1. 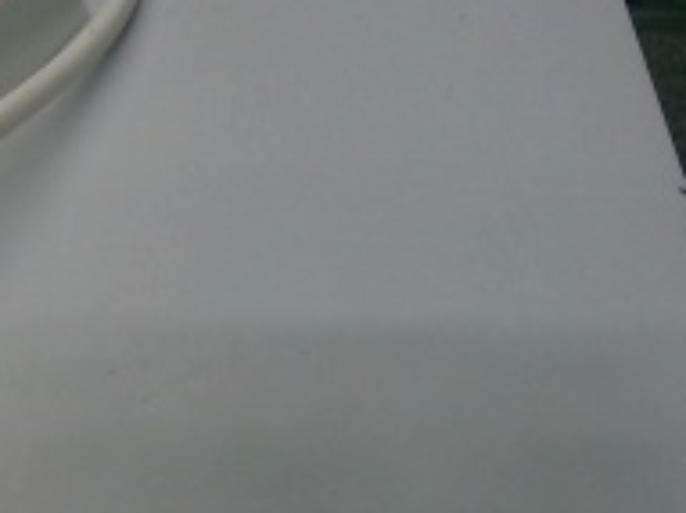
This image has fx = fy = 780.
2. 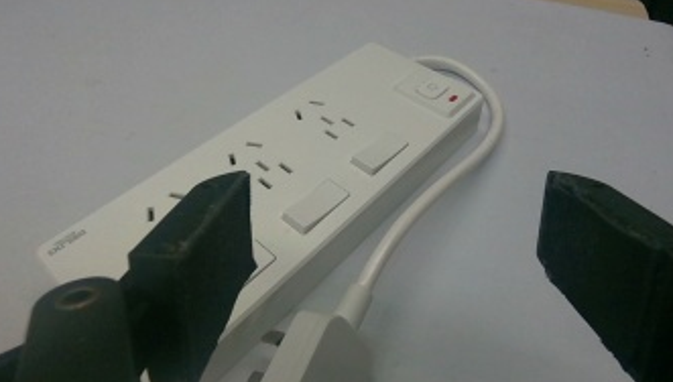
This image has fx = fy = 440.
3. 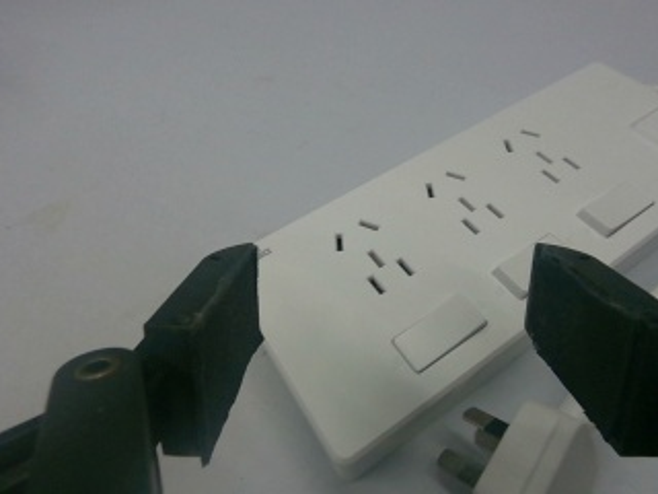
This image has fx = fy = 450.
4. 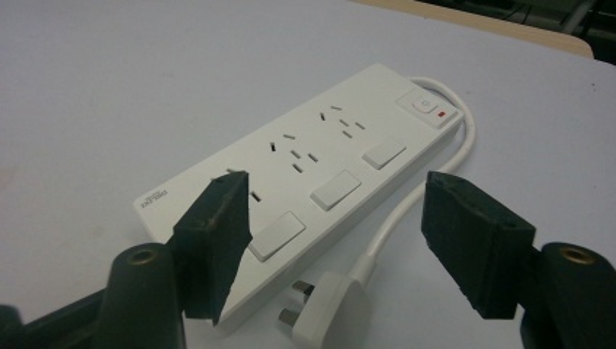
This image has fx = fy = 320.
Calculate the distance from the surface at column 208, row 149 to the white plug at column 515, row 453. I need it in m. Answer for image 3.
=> Approximately 0.205 m.
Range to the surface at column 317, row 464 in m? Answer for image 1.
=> Approximately 0.138 m.
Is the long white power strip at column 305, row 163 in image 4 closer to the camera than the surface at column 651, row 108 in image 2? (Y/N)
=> Y.
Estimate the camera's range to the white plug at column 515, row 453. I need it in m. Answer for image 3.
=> Approximately 0.113 m.
